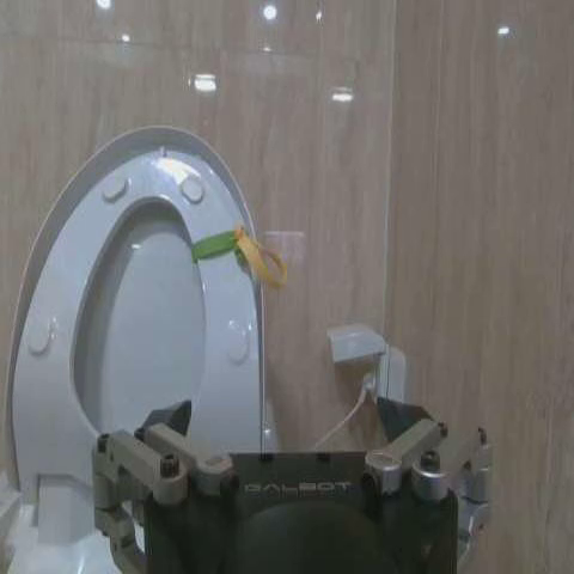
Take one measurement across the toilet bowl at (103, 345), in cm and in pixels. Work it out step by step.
True span ≈ 37.7 cm
Opposite edges: (11, 354), (262, 332)
Span in the image = sqrt((262 - 11)^2 + (354 - 332)^2) = 252 px
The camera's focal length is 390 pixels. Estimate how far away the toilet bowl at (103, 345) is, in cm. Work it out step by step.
Distance = focal length * true span / span in the image = 390 * 37.7 / 252 = 58.3 cm
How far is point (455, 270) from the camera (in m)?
0.60
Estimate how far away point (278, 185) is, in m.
0.91
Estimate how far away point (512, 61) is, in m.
0.47
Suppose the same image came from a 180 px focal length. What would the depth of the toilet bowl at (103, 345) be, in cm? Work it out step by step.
Distance = focal length * true span / span in the image = 180 * 37.7 / 252 = 26.9 cm
